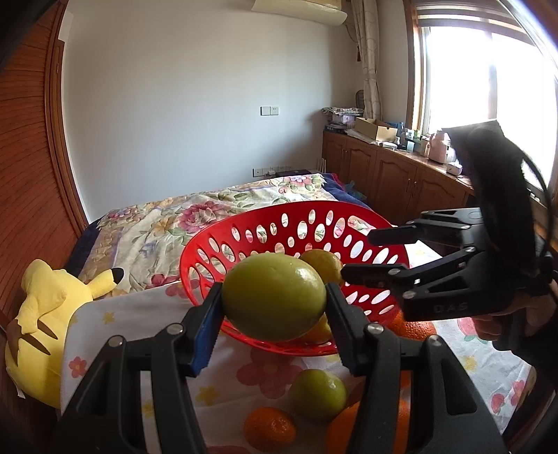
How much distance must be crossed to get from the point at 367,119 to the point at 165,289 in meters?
1.960

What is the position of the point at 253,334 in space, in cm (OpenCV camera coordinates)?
(-1.2, 5.2, 10.0)

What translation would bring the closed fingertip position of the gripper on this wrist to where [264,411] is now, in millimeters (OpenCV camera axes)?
(-10, 115, 1)

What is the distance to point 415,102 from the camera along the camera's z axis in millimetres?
1289

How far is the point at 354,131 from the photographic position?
1671 mm

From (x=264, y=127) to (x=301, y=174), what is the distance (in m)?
0.581

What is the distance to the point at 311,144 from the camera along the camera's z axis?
2.063m

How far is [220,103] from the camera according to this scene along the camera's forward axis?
5.088ft

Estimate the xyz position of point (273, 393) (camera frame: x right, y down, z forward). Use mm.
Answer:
(-3, 163, 170)

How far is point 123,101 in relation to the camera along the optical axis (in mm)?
1178

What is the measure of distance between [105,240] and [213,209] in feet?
1.859

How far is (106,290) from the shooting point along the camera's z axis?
1.545 feet

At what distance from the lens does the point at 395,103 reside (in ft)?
4.819

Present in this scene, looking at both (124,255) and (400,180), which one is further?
(400,180)

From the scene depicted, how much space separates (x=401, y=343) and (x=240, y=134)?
6.461ft

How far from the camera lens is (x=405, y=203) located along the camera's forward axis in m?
1.317

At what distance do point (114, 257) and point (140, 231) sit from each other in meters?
0.214

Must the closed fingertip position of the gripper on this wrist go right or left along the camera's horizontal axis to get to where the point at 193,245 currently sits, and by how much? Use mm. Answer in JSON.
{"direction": "left", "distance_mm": 90}

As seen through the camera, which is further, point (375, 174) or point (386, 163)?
point (375, 174)

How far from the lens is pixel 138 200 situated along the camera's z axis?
5.592ft

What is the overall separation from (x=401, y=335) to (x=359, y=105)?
2.351m

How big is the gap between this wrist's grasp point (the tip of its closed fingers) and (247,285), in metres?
0.036

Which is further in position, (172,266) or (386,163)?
(386,163)

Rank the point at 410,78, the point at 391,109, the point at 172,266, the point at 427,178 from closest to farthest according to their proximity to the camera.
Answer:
the point at 172,266 → the point at 427,178 → the point at 410,78 → the point at 391,109

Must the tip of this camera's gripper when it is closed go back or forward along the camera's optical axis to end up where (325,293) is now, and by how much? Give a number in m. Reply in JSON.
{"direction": "back", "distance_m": 0.021}

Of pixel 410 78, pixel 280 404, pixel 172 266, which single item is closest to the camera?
pixel 280 404

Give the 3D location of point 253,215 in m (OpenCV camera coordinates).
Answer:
(-0.033, -0.022, 0.304)
